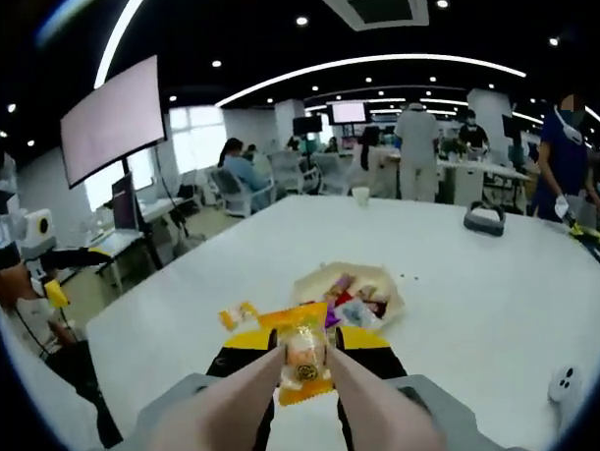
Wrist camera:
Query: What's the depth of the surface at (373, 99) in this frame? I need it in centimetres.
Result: ~523 cm
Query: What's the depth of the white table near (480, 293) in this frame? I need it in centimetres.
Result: ~30 cm
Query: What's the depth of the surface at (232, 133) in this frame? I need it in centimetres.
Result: ~532 cm
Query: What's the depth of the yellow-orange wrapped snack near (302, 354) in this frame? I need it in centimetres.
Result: ~10 cm
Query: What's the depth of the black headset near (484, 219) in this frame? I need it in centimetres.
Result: ~50 cm
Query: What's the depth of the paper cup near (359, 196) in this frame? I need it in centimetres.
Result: ~84 cm
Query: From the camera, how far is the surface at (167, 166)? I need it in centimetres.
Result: ~401 cm
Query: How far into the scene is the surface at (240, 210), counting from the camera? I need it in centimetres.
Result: ~200 cm
